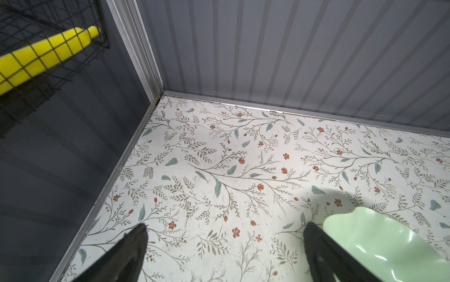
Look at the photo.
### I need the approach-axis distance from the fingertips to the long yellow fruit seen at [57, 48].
Approx. 3.4 inches.

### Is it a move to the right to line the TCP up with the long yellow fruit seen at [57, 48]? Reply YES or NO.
NO.

